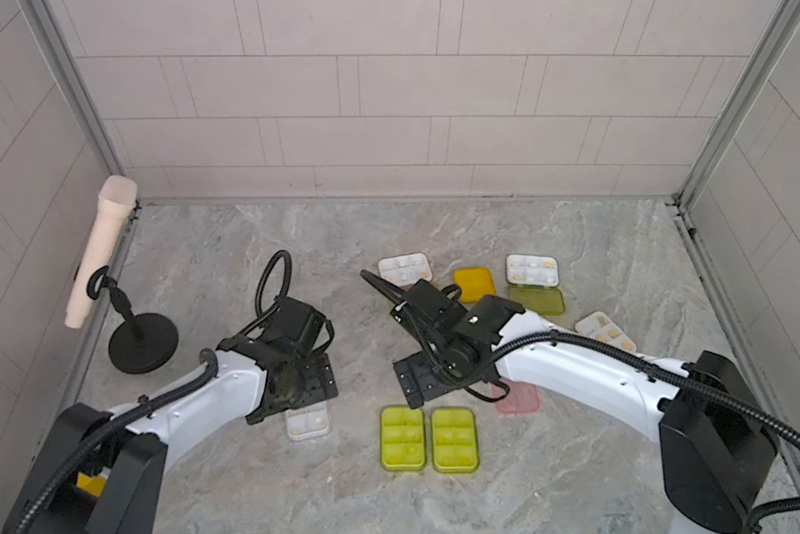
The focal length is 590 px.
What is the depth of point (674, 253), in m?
1.145
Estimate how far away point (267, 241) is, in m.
1.160
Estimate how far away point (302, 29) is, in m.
0.980
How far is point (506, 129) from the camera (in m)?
1.145
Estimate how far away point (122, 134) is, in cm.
113.5
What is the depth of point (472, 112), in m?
1.110
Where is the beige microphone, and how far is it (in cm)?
(118, 194), 79.4 cm
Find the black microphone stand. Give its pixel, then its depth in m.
(146, 338), 1.013 m
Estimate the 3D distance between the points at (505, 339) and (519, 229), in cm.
62.4
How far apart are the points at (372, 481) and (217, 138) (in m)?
0.698
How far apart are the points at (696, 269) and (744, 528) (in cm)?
75.9
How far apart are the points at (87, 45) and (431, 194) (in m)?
0.700
